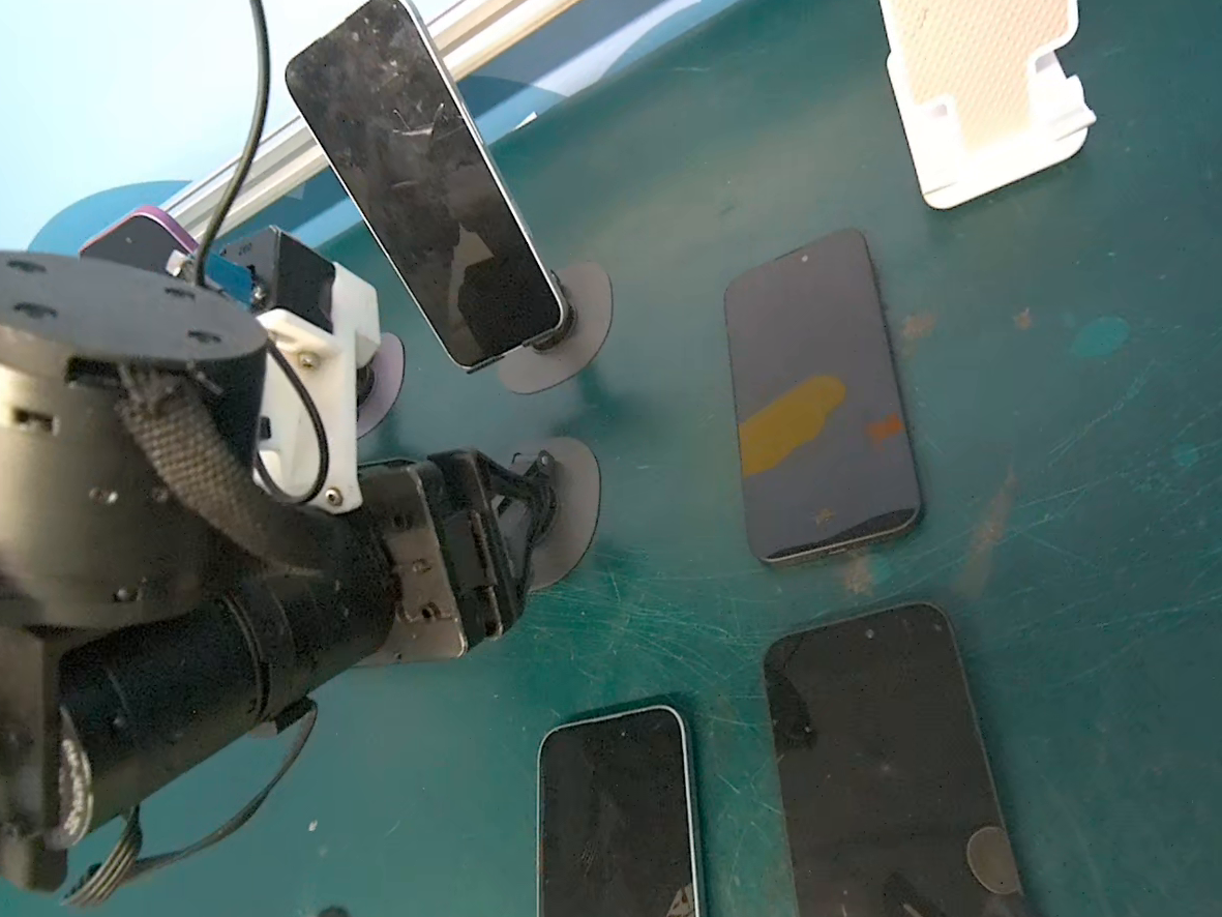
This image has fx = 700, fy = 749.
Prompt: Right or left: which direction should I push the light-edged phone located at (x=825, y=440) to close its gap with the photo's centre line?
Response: left

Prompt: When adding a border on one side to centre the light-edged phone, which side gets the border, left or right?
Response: right

